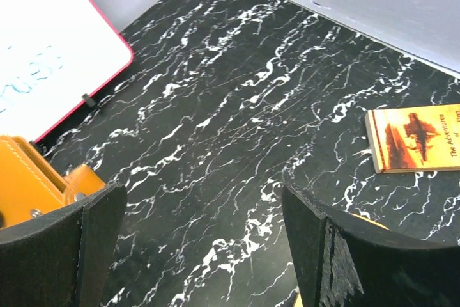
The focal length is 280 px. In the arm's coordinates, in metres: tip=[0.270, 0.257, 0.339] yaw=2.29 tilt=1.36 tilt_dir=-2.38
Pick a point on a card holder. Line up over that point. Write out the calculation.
Card holder: at (6, 178)
Going straight down, the gripper lands at: (256, 260)
Offset right in the picture ~ -0.129 m
Offset up in the picture ~ 0.017 m
Picture right, in the arm's axes = (cos(yaw), sin(yaw)) = (cos(2.29), sin(2.29)) = (-0.659, 0.752)
Picture up, in the arm's axes = (-sin(yaw), cos(yaw)) = (-0.752, -0.659)
Move = offset right * picture right + offset up * picture up = -0.129 * (-0.659, 0.752) + 0.017 * (-0.752, -0.659) = (0.072, -0.108) m
New position = tip + move = (0.270, 0.257) + (0.072, -0.108) = (0.342, 0.149) m
Length of the move = sqrt(0.072**2 + (-0.108)**2) = 0.130 m
Lined up before the move (within 0.02 m)? 0.130 >= 0.02, so no
